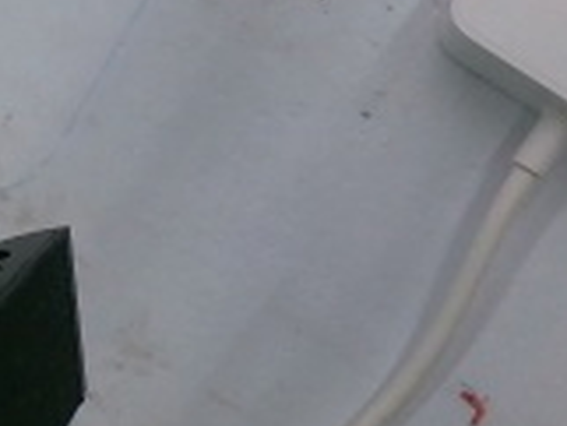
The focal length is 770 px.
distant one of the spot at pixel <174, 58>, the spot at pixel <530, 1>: spot at pixel <174, 58>
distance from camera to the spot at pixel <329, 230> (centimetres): 23.2
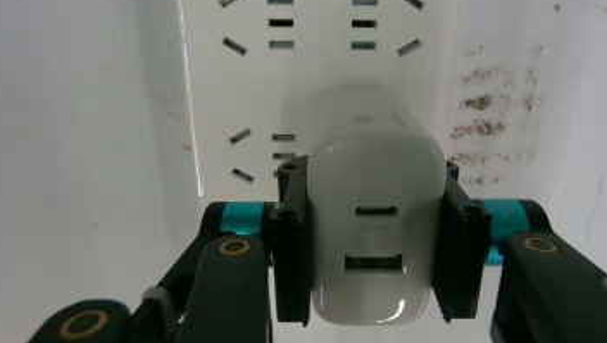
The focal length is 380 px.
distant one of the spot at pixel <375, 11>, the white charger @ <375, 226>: spot at pixel <375, 11>
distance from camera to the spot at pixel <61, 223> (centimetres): 16.9
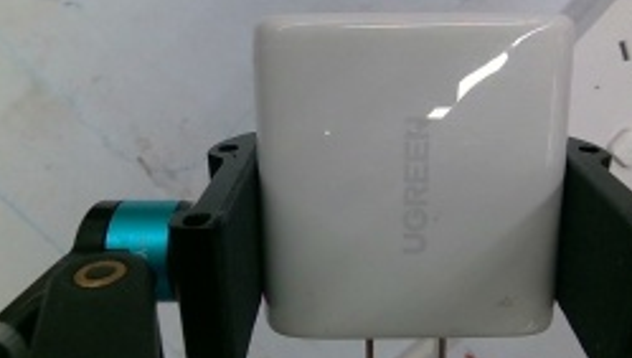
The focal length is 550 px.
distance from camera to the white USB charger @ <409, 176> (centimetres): 8.7
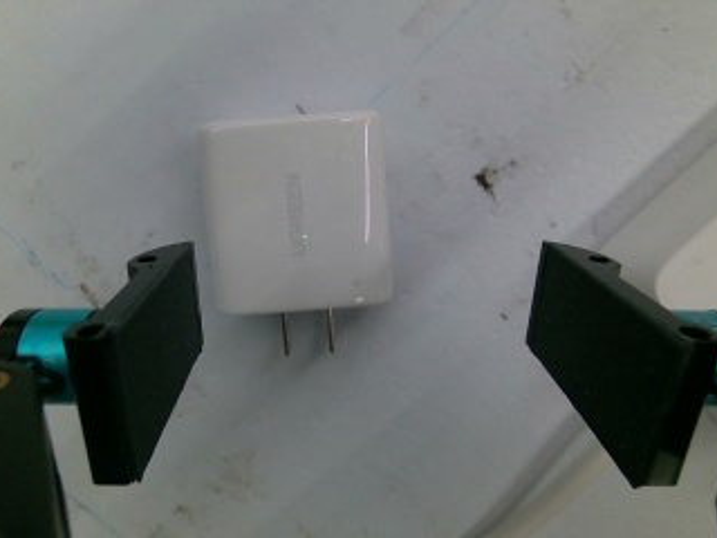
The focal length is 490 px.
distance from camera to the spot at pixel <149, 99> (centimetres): 13.7
